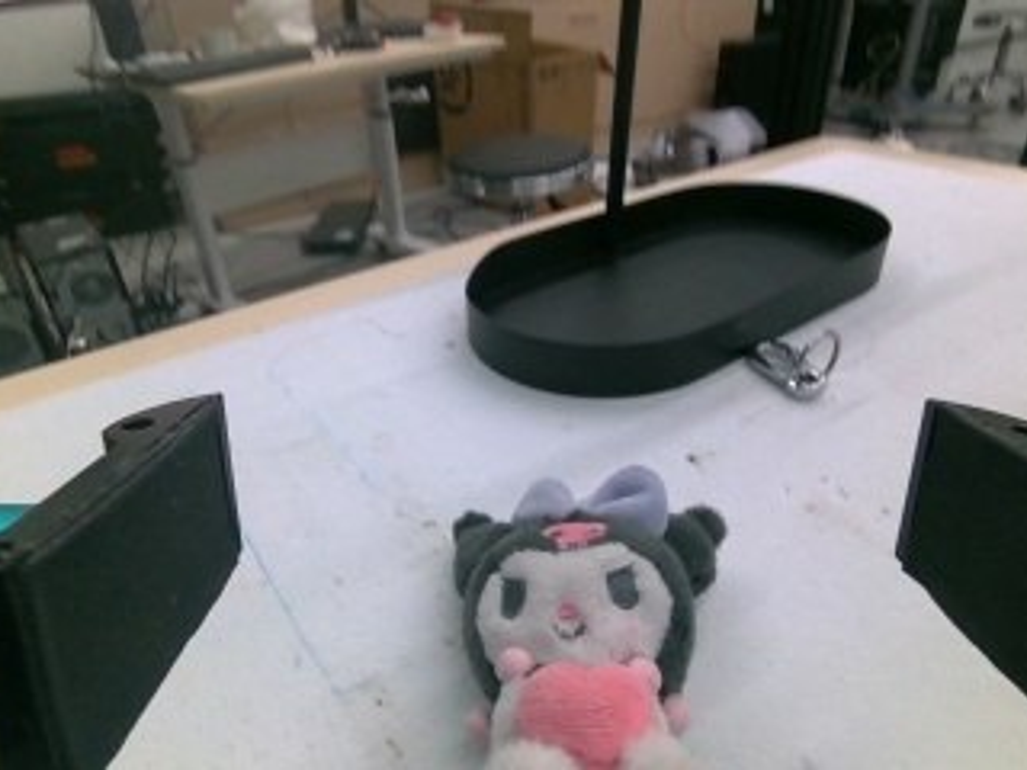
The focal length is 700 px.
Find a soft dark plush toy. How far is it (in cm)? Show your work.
Location: (585, 575)
Edges: (463, 617), (691, 617)
Span in pixels = 691 - 463 = 228 px
Physical span ≈ 6.0 cm
Depth = focal length × physical span / span in pixels = 700 × 6.0 / 228 = 18.4 cm
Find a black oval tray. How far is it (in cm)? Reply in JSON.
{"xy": [739, 258], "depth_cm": 47.4}
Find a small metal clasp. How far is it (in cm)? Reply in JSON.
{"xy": [778, 360], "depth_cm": 35.5}
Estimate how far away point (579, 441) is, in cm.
31.2
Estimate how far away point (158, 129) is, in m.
2.366
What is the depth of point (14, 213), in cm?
229.2
